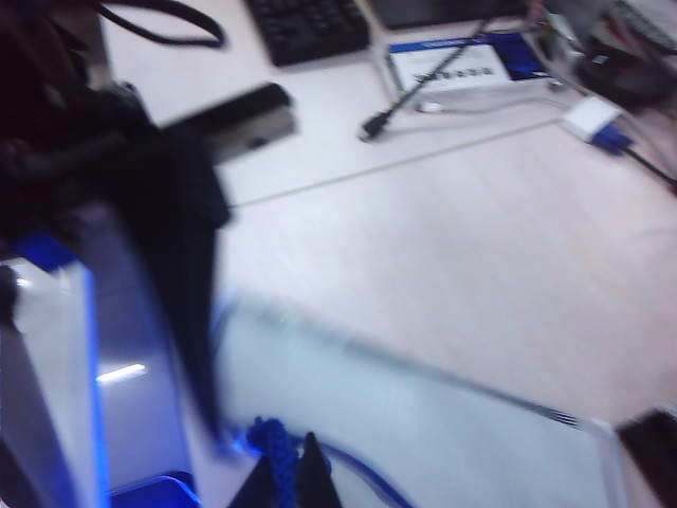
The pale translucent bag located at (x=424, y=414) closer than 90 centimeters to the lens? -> Yep.
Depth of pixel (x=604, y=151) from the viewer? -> 55.7 centimeters.
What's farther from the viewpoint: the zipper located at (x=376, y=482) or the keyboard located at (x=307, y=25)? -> The keyboard.
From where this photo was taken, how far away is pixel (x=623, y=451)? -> 37.9 centimeters.
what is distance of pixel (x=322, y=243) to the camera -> 48.0 centimeters.
